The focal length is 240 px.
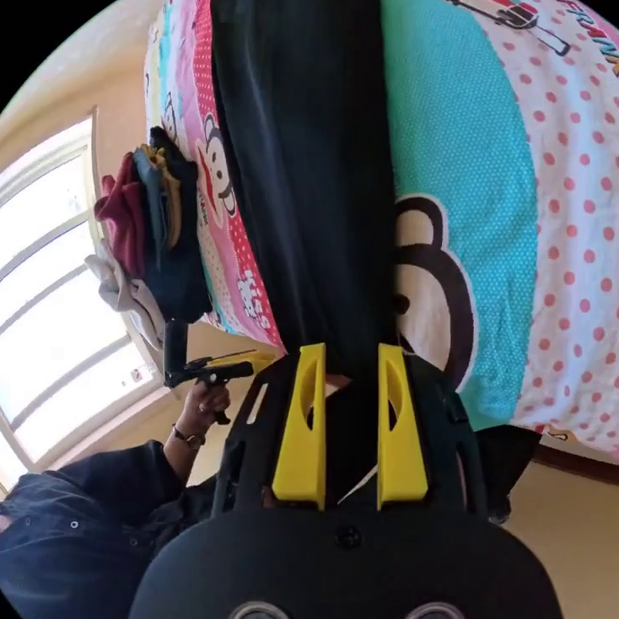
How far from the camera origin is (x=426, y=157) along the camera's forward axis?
0.393 ft

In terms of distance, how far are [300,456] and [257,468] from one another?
14 millimetres

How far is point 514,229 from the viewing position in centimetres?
9.5

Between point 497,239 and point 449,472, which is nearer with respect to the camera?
point 449,472

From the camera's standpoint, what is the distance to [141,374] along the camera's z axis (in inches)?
53.09

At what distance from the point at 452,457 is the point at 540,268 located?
114mm

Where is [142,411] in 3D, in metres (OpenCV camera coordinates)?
(-1.119, 0.589, 1.250)

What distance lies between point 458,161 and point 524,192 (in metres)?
0.041

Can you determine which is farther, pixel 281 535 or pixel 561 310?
pixel 561 310

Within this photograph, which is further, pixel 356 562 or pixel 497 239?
pixel 497 239

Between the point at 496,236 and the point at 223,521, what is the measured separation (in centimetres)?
17.1

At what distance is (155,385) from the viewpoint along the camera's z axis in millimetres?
1373

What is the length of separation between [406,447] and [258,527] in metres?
0.049

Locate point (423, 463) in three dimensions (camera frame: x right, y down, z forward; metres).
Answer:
(0.033, 0.045, 0.054)

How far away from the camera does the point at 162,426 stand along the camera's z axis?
4.398ft

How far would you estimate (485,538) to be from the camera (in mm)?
26

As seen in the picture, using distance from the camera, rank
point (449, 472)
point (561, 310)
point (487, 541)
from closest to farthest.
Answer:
point (487, 541) < point (449, 472) < point (561, 310)

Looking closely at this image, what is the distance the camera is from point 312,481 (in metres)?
0.055

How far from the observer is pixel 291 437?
0.069 m

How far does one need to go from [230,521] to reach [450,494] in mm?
60

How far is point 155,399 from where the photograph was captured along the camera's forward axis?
1304 millimetres

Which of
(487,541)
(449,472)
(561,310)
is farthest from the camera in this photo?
(561,310)

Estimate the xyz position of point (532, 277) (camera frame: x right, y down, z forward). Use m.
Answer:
(0.120, -0.024, 0.093)
